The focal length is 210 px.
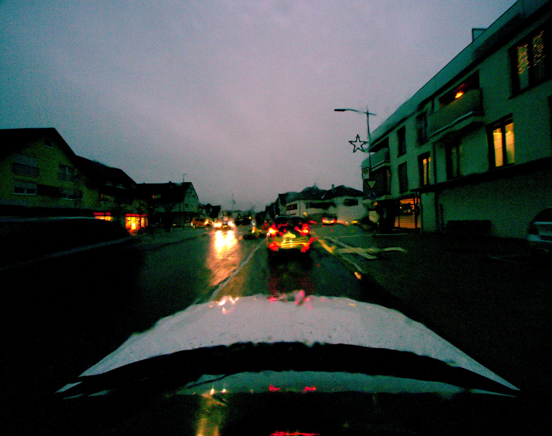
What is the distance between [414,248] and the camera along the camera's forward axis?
8131 millimetres

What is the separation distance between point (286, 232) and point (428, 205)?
12889 millimetres

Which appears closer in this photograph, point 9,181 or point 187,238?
point 187,238

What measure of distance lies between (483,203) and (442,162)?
3.81 m

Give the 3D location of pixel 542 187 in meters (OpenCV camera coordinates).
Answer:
(11.01, -1.22, 8.65)

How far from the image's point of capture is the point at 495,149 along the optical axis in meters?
10.7

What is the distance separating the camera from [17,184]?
21.0 m

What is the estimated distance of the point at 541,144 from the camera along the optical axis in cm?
861

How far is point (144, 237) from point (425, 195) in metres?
17.5

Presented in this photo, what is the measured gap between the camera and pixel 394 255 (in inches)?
272

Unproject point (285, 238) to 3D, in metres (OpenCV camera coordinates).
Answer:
(0.20, 0.82, 7.85)

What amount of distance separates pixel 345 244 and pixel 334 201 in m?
46.9

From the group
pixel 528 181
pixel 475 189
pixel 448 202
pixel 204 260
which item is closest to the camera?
pixel 204 260

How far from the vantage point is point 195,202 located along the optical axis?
62580mm

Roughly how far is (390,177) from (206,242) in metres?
17.3

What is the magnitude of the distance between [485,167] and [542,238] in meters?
8.36

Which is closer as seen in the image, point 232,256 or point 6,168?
point 232,256

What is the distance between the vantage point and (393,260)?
6.26 metres

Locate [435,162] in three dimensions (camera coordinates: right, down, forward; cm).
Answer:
(1065, -366, 1410)

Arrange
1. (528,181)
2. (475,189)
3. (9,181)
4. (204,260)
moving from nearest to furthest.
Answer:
(204,260) → (528,181) → (475,189) → (9,181)

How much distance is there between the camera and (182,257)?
26.6ft

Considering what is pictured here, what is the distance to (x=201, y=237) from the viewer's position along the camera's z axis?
16.3m

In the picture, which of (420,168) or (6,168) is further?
(6,168)
